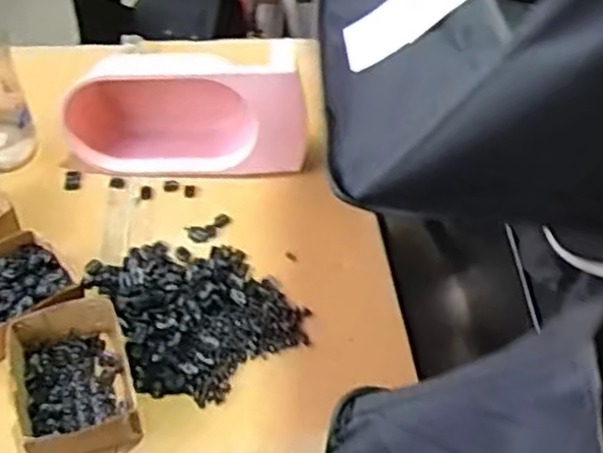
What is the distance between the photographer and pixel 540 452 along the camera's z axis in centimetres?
32.0

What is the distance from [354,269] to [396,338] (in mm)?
110

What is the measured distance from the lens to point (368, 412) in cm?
39.3

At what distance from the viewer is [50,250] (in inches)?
30.93

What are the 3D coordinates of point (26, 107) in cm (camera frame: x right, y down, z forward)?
(-33.9, -14.6, 89.6)

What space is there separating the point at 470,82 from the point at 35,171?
2.054ft

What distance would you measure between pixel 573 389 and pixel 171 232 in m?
0.61

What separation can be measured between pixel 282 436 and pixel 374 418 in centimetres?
32.3

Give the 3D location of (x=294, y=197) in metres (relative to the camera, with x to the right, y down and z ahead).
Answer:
(-0.008, -0.037, 0.904)

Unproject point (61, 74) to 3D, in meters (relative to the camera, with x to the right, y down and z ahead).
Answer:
(-0.304, -0.193, 0.921)

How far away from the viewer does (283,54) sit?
0.87 m

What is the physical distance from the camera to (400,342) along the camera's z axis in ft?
2.42

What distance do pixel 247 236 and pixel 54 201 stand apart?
0.25 m

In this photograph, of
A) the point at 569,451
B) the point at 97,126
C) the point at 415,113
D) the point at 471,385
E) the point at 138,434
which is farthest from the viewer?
the point at 97,126

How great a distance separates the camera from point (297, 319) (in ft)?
2.55

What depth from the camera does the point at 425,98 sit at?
51.2 cm

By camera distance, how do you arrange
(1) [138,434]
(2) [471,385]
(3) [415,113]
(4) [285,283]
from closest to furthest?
(2) [471,385] → (3) [415,113] → (1) [138,434] → (4) [285,283]

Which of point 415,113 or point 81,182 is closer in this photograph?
point 415,113

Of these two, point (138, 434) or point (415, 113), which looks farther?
point (138, 434)

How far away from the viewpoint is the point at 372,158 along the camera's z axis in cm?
52.1

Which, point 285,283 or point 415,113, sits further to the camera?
point 285,283

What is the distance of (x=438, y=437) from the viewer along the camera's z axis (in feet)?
1.17

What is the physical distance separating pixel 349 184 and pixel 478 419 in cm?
22.3
